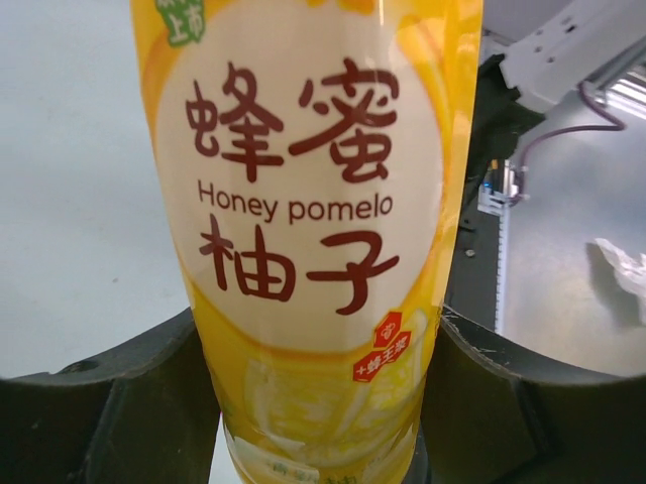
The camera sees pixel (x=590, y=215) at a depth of 0.57m.
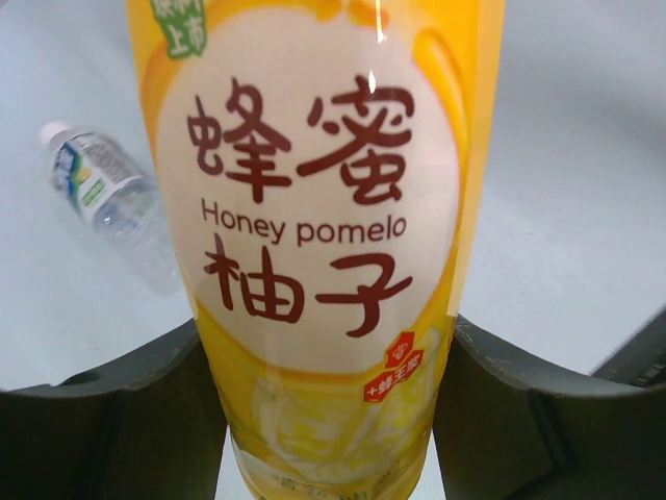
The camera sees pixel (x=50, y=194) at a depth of 0.43m.
